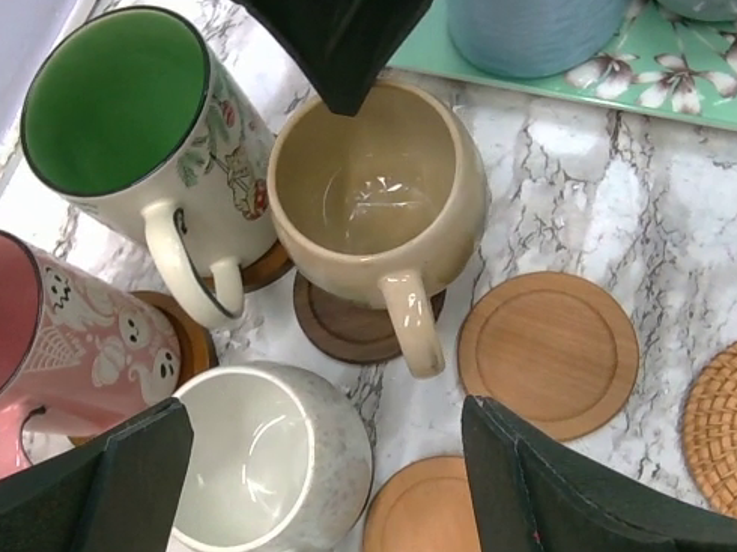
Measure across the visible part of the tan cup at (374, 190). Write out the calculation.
Real size ≈ 10.1 cm
Edge pixels: (292, 116), (462, 269)
Size in the image = √((462 - 292)² + (269 - 116)²) = 229 px
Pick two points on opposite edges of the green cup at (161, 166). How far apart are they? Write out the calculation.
Real size ≈ 9.0 cm
Edge pixels: (108, 225), (235, 84)
Size in the image = √((235 - 108)² + (225 - 84)²) = 190 px
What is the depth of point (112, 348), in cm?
28.8
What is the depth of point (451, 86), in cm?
36.4
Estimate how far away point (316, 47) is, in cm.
22.6
